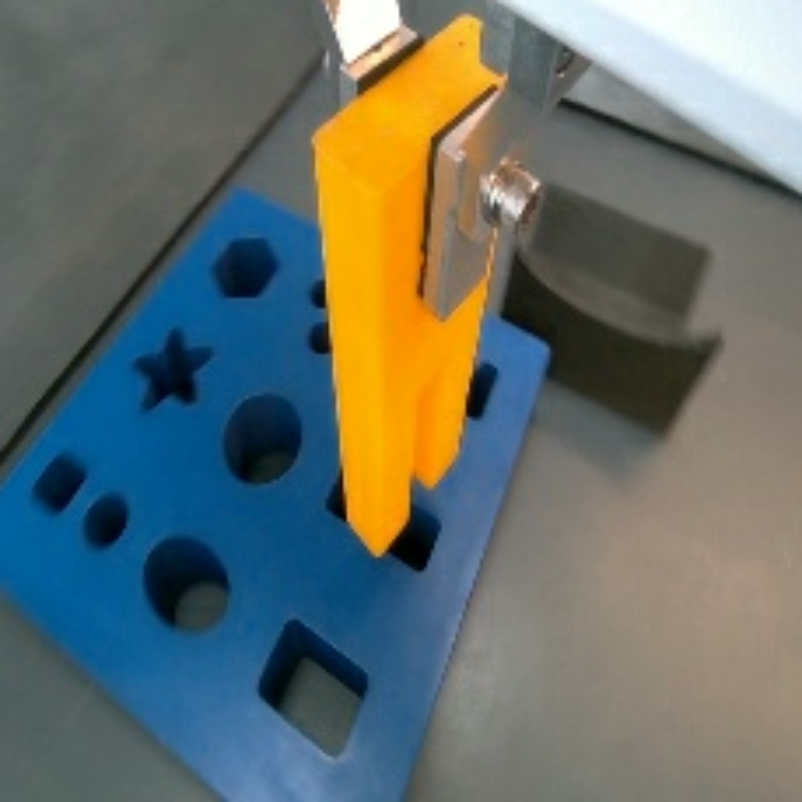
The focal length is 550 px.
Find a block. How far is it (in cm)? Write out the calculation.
Location: (180, 530)
Opposite edges: (63, 406), (462, 611)
Size in pixels = sqrt((462 - 63)^2 + (611 - 406)^2) = 449 px
Actual size: about 22.8 cm
Distance = focal length * actual size / size in pixels = 550 * 22.8 / 449 = 27.9 cm
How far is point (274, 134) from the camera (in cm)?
49.0
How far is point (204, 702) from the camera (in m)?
0.234
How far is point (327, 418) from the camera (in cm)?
29.8
